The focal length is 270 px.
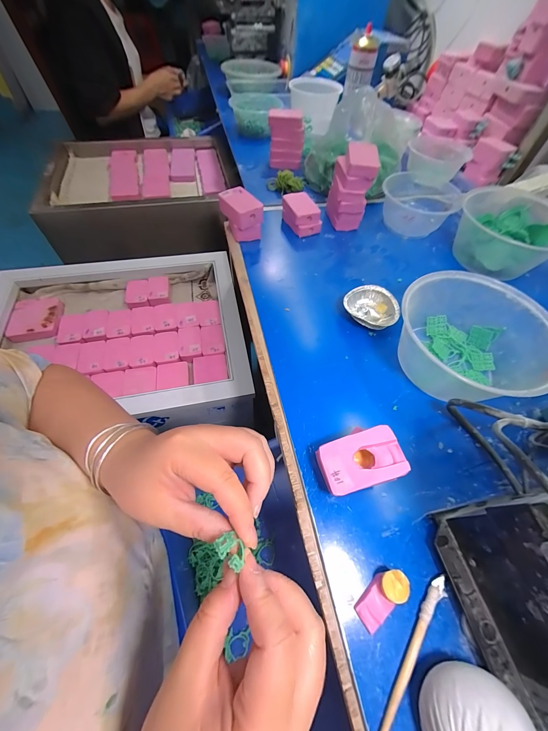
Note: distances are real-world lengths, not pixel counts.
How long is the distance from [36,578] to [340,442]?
0.771 ft

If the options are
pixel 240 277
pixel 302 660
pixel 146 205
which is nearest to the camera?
pixel 302 660

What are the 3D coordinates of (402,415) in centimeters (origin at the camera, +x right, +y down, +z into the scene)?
(14.7, 5.8, 31.4)

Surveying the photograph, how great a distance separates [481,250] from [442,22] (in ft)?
2.718

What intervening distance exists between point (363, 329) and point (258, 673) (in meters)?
0.344

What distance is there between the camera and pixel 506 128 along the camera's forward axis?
58.9 centimetres

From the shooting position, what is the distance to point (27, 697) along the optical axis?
0.142 m

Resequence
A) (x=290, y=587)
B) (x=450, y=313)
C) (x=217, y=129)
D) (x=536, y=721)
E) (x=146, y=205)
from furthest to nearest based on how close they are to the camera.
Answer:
1. (x=217, y=129)
2. (x=146, y=205)
3. (x=450, y=313)
4. (x=536, y=721)
5. (x=290, y=587)

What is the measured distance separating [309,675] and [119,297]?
708mm

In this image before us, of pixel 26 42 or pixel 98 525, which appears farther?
pixel 26 42

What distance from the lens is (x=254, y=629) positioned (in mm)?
131

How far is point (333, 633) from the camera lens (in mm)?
215

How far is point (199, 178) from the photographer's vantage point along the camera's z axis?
32.77 inches

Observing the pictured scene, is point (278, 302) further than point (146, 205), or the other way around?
point (146, 205)

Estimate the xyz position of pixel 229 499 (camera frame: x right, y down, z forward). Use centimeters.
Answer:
(-2.6, 8.0, 16.4)

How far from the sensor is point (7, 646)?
149mm

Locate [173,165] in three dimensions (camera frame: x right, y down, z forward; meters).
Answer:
(-0.308, -0.616, 0.845)

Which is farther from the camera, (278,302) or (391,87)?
(391,87)

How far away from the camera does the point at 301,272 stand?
434 millimetres

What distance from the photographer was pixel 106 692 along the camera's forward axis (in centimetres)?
16.1

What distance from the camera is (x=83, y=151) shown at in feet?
2.764

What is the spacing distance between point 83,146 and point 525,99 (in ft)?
3.687

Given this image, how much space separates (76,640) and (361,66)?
1.074 meters
